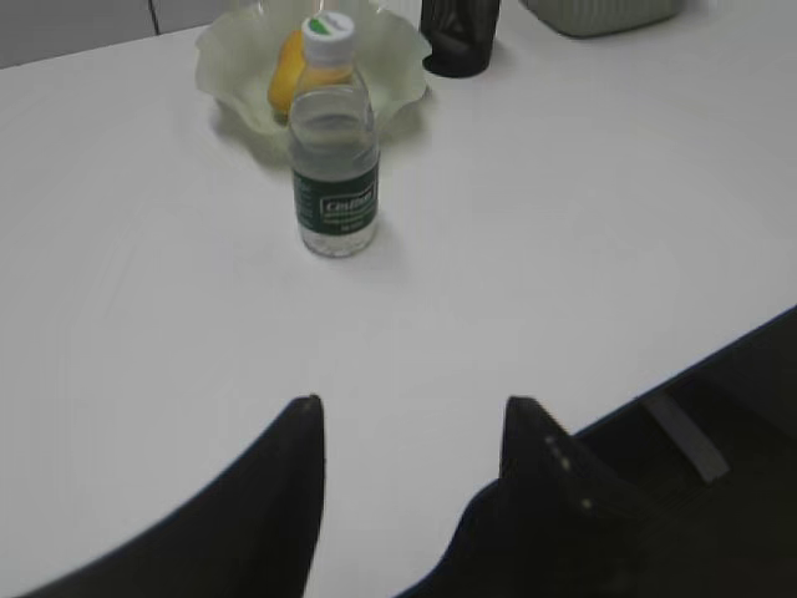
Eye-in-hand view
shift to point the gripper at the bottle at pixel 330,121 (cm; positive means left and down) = +4.7, -3.0
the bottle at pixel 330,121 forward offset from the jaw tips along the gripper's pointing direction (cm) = 28.9
